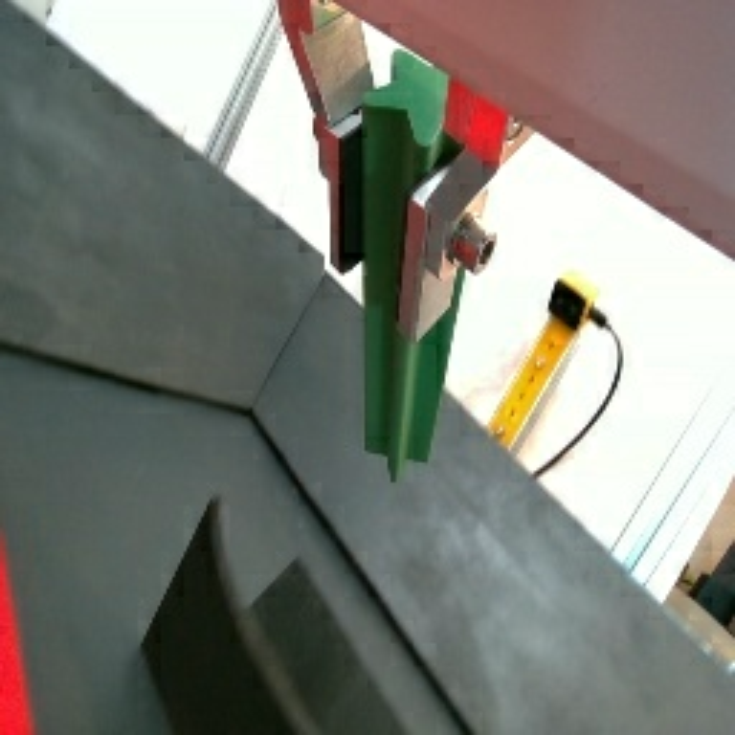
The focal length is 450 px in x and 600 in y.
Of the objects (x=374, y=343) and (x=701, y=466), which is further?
(x=701, y=466)

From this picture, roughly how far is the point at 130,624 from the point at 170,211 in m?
0.320

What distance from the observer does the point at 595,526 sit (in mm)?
526

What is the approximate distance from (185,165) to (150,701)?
0.395 metres

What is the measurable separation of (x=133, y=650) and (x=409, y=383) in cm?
18.2

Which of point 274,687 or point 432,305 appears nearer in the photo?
point 432,305

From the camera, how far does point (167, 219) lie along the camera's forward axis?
453 mm

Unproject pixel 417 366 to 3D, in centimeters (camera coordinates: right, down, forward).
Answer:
(2.2, -0.1, 16.6)

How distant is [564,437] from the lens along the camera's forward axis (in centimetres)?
57.4

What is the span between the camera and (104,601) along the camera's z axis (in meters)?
0.239

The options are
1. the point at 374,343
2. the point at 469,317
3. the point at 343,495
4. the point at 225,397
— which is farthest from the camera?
the point at 469,317

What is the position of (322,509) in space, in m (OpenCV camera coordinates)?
(-0.036, 0.106, 0.458)

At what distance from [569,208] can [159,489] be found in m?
0.592

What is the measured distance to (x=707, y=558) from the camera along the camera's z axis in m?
3.720

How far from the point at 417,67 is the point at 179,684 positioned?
0.740 ft

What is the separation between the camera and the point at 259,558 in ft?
1.164

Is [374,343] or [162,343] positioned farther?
[162,343]

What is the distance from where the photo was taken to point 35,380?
1.084 feet

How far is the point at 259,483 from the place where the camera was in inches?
17.31

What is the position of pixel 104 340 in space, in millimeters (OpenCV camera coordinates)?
(-220, -20, 386)

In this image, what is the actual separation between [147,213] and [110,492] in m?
0.224

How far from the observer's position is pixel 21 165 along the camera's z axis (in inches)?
13.54

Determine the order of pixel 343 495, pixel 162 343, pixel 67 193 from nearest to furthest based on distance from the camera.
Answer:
pixel 67 193 < pixel 162 343 < pixel 343 495
